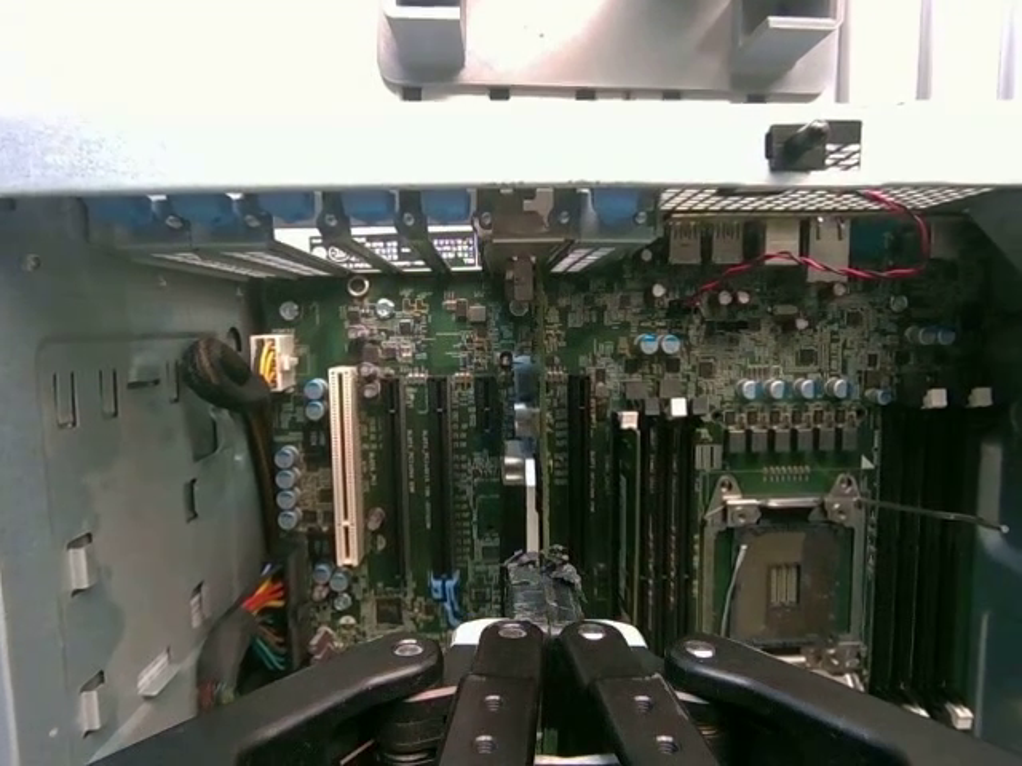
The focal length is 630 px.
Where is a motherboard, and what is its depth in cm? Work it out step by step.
Location: (661, 415)
Endpoints: (274, 460), (883, 444)
Span in the image = sqrt((883 - 274)**2 + (460 - 444)**2) = 609 px
Real span ~ 27.3 cm
Distance from the camera = focal length * real span / span in the image = 630 * 27.3 / 609 = 28.2 cm
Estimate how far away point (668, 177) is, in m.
0.125
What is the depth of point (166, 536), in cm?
20.5
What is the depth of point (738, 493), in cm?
28.6
